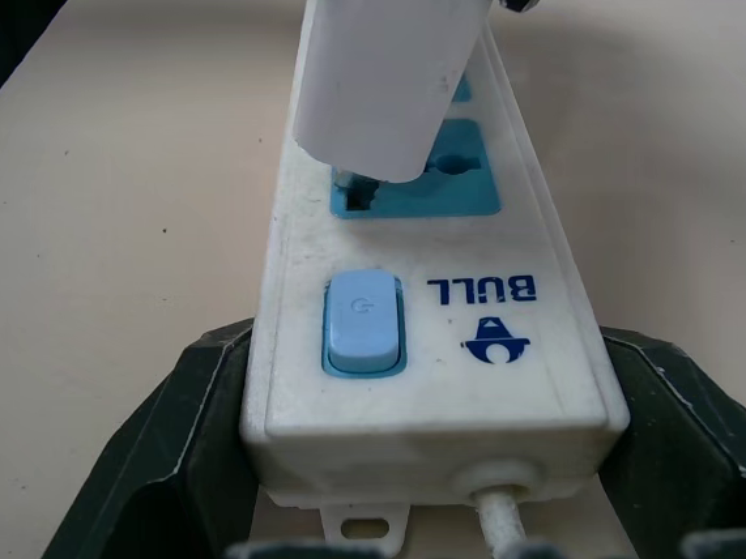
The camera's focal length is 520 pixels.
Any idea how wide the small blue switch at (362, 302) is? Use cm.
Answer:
1.1 centimeters
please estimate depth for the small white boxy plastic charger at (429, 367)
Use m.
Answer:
0.076 meters
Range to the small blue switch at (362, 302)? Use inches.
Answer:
3.2 inches
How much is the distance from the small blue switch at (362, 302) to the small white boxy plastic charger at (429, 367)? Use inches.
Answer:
0.6 inches
